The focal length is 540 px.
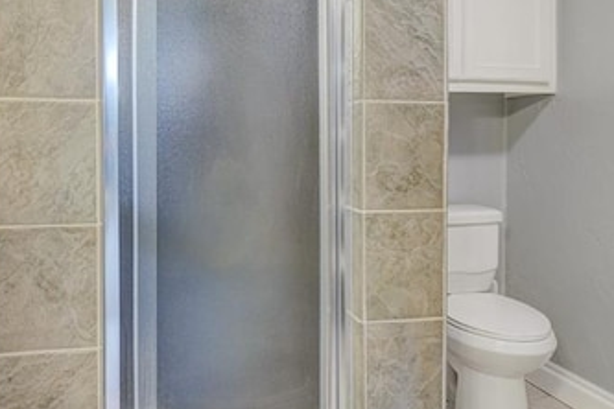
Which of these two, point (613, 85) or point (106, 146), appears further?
point (613, 85)

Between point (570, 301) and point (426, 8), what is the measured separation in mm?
1555

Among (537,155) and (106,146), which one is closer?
(106,146)

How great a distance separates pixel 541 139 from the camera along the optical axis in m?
2.50

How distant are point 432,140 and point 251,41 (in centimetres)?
56

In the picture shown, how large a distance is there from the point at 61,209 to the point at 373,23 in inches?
36.1

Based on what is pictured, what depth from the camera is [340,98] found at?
4.87 ft

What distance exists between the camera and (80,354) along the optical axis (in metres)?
1.28

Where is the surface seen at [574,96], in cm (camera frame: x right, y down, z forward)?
(109, -46, 232)

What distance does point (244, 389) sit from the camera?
1.51 metres

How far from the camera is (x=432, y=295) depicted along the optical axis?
5.08 feet

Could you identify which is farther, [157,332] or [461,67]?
[461,67]

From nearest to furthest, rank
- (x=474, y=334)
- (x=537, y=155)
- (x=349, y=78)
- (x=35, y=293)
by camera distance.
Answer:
(x=35, y=293)
(x=349, y=78)
(x=474, y=334)
(x=537, y=155)

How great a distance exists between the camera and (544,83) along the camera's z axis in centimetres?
237

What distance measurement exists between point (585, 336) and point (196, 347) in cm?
169

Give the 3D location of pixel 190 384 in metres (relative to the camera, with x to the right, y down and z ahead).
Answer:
(-0.31, 0.47, 1.46)

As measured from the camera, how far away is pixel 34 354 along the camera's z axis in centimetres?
125

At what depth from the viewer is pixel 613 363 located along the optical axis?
7.51 ft

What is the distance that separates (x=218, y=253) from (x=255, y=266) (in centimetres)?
11

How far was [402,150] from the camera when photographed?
148 cm

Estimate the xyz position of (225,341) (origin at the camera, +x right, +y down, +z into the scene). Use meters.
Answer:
(-0.22, 0.36, 1.48)

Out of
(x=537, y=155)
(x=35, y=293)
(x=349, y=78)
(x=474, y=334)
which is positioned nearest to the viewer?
(x=35, y=293)

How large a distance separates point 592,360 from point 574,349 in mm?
89
